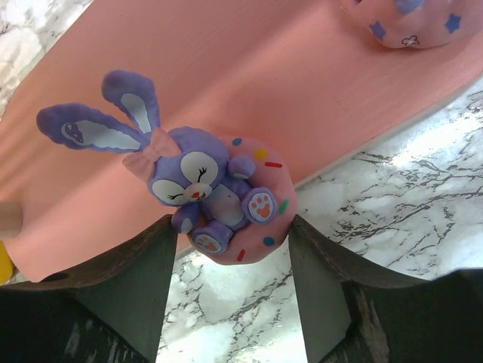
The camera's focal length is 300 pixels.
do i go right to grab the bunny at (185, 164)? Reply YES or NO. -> NO
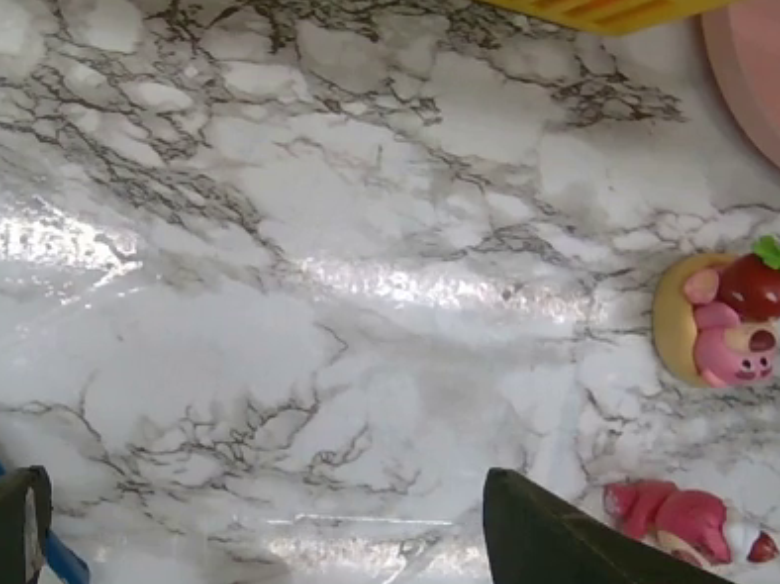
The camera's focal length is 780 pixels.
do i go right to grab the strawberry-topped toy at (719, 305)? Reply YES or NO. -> YES
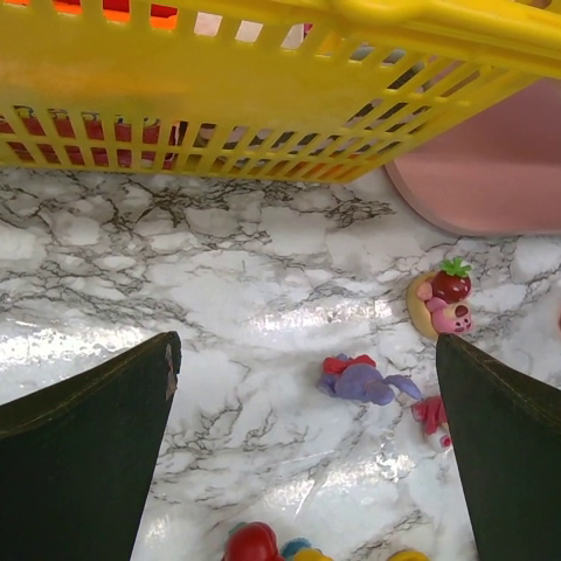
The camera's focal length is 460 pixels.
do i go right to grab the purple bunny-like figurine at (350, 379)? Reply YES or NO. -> YES
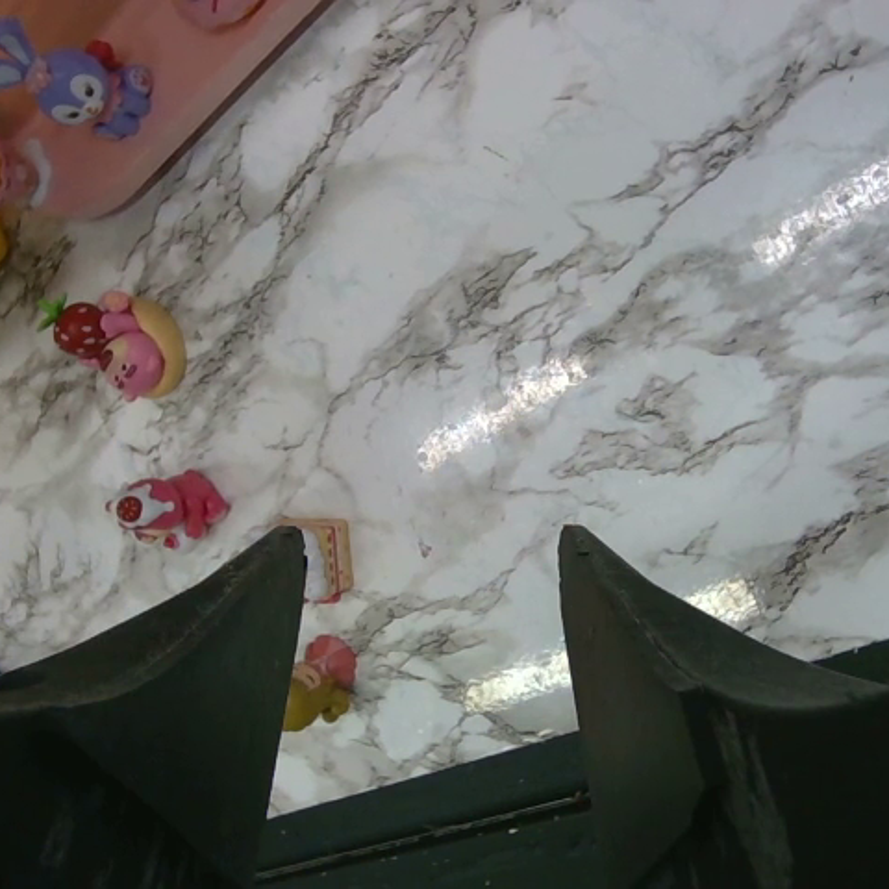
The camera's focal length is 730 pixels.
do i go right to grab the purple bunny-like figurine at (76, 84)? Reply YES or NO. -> NO
